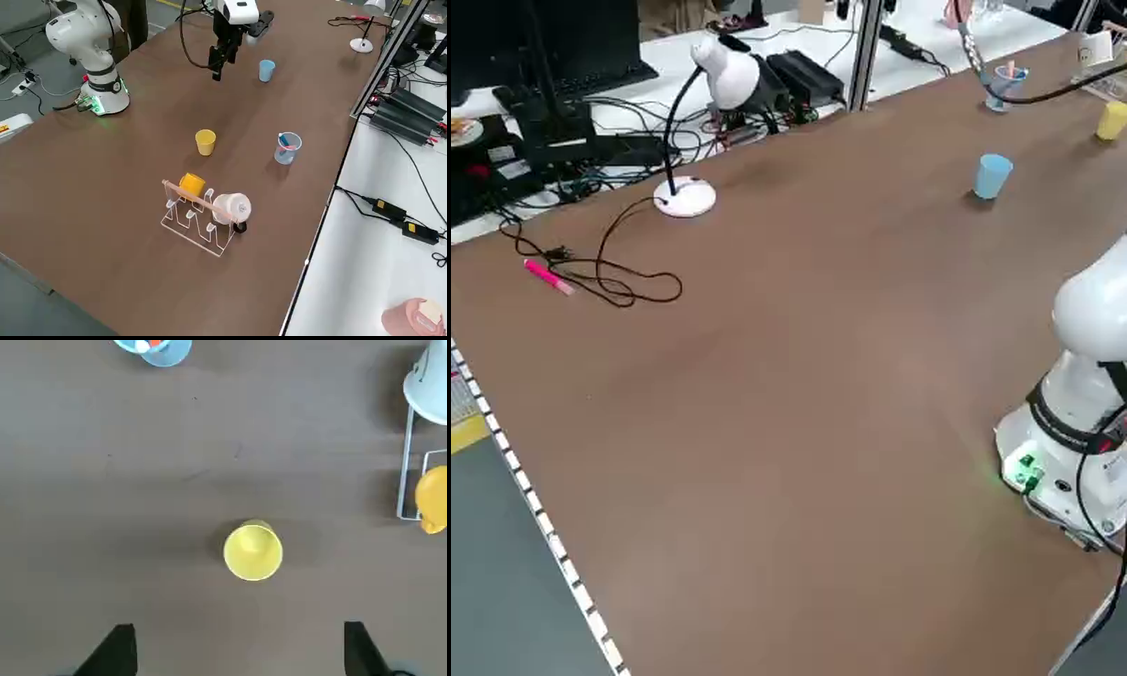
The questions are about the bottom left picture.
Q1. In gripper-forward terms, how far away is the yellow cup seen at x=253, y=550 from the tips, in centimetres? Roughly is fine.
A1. 32 centimetres.

